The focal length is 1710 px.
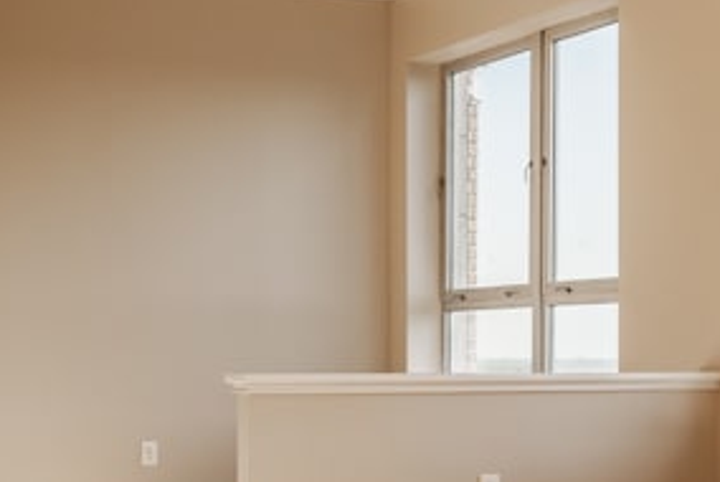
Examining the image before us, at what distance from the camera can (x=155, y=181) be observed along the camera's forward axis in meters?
8.35

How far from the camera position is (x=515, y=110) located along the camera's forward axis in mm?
8055

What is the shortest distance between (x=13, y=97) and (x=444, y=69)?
2.14 meters

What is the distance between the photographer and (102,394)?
26.8 feet

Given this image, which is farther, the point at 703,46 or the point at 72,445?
the point at 72,445

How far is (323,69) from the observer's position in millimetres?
8729

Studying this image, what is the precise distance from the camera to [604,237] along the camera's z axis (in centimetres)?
724

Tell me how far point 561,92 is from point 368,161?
1.46 m

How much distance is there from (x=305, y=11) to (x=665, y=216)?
2.92 meters

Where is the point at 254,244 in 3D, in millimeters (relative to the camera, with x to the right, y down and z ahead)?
(-516, 19, 8544)

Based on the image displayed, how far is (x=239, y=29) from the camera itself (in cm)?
856

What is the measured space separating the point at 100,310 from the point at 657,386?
10.3 ft

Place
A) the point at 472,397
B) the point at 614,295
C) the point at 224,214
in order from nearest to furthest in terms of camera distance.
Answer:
the point at 472,397, the point at 614,295, the point at 224,214

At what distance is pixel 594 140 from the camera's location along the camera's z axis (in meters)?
7.34

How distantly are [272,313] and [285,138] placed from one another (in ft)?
2.88

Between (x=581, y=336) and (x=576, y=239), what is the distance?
0.42m

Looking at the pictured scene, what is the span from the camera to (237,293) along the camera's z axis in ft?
27.8

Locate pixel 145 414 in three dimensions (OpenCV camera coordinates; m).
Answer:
(-1.01, 0.82, 8.23)

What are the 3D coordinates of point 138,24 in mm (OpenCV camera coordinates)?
(-1058, -1039, 8347)

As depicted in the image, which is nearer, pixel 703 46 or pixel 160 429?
pixel 703 46

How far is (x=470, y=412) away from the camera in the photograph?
5.81m

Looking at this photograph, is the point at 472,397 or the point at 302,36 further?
the point at 302,36

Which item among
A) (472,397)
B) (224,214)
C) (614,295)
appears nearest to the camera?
(472,397)
